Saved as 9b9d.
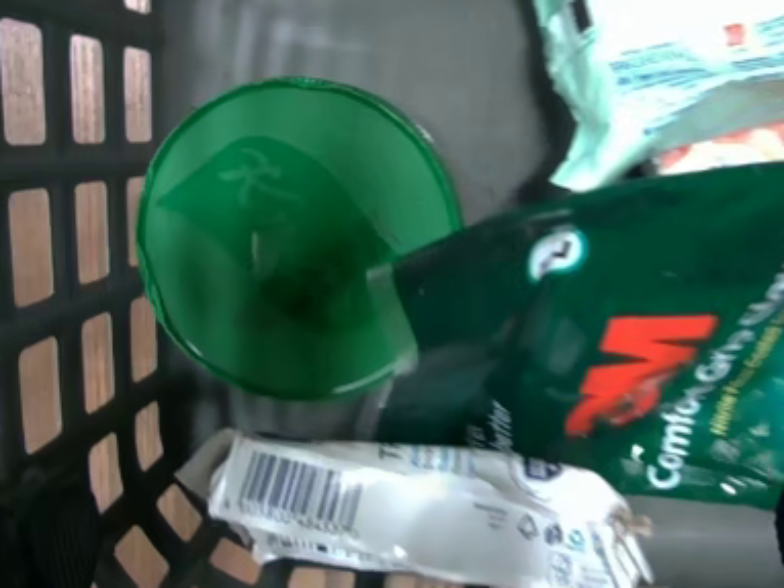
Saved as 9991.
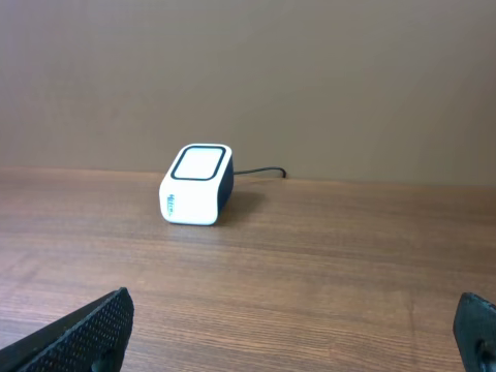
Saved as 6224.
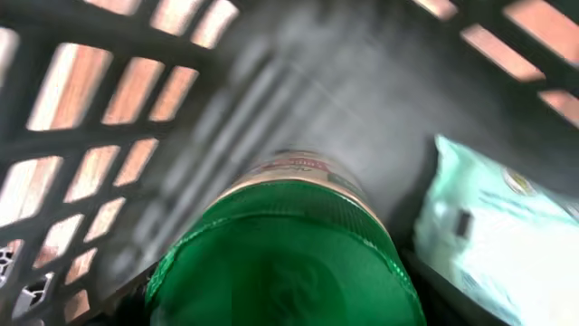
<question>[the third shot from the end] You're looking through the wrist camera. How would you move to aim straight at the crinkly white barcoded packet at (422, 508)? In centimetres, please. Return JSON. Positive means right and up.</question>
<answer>{"right_cm": -0.4, "up_cm": -5.5}</answer>
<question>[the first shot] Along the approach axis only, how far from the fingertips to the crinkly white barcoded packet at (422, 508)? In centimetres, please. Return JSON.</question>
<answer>{"value_cm": 5.2}</answer>
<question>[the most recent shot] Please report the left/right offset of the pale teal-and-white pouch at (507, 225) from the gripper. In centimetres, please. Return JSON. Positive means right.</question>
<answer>{"right_cm": 8.1}</answer>
